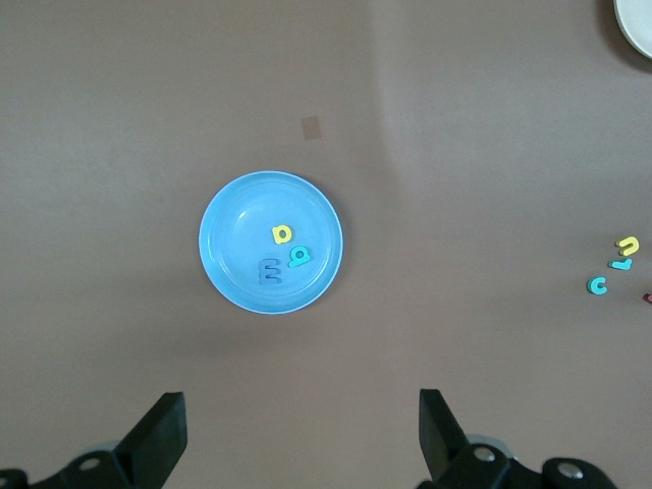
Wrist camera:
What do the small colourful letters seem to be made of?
Plastic or foam
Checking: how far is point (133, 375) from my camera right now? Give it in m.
0.599
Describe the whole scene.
A blue plate holding three colourful letter-shaped pieces sits on a plain greyish-beige surface. A few more small, colourful pieces lie near the right edge, and part of a white round object shows in the top right corner. Two black gripper fingers reach in from the bottom.
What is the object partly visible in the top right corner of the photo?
It looks like the edge of a round white plate or dish.
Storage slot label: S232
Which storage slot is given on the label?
The label gives storage slot S232.
